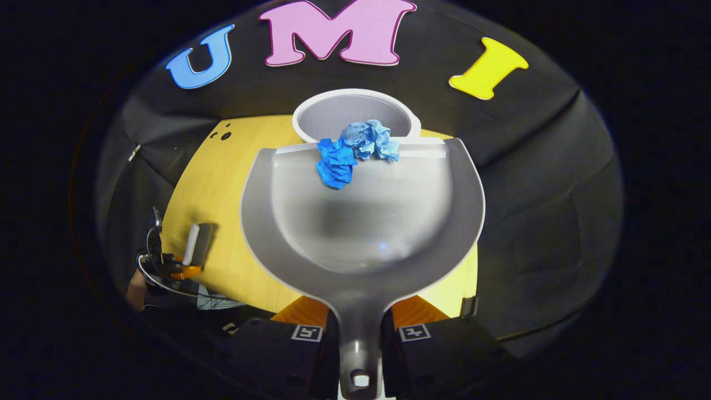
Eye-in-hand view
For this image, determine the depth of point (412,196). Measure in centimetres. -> The camera sees point (412,196) at a depth of 14.8 centimeters.
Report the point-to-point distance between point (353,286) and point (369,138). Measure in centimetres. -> The distance of point (353,286) from point (369,138) is about 13.7 centimeters.
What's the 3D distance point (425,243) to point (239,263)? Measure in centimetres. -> Point (425,243) and point (239,263) are 38.9 centimeters apart.
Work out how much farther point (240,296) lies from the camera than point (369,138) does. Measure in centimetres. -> The depth offset of point (240,296) relative to point (369,138) is 13.7 centimeters.
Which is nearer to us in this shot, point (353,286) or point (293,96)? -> Between point (353,286) and point (293,96), the lens is nearest to point (353,286).
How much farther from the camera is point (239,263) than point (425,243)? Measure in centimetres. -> Behind point (425,243), at a greater camera distance, sits point (239,263), by 18.5 centimeters.
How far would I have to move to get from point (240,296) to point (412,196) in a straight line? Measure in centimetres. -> The distance from point (240,296) to point (412,196) is 41.9 centimeters.
